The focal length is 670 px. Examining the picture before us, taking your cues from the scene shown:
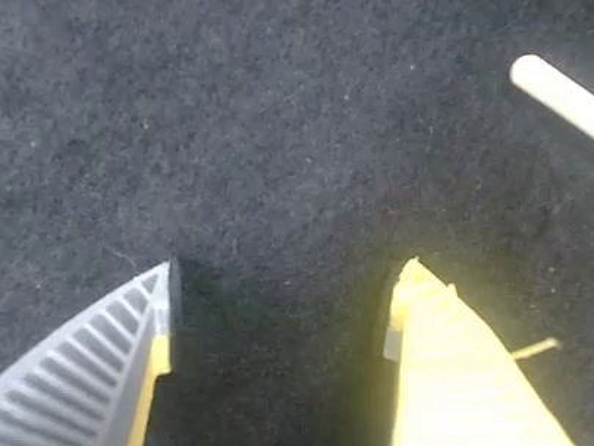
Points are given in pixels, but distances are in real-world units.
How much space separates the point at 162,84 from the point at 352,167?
0.039 m

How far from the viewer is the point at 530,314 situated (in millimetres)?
138

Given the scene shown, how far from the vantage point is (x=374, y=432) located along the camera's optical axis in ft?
0.457

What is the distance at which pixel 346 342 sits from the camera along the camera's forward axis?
0.440 feet

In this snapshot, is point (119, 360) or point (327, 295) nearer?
point (119, 360)

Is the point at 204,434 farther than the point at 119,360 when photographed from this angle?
Yes

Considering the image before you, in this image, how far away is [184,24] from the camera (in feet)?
0.379

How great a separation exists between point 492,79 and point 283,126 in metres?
0.040

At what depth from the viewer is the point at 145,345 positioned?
10.2 cm

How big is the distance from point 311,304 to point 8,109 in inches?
2.64

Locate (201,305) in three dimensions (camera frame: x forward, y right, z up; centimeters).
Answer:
(12.8, -1.8, -1.6)

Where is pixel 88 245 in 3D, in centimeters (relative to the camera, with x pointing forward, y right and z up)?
(12.2, -3.9, -0.4)

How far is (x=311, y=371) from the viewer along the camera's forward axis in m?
0.135

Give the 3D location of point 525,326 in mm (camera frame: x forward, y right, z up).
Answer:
(138, 45, -20)

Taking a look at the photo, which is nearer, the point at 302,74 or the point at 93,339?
the point at 93,339

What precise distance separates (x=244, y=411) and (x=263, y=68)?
67 millimetres

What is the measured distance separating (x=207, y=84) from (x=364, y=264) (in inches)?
1.80

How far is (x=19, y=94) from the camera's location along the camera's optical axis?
11.4cm

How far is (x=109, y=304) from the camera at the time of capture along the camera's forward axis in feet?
0.342

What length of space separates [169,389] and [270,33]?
0.071 meters

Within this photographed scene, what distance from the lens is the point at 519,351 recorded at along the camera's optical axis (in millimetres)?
139
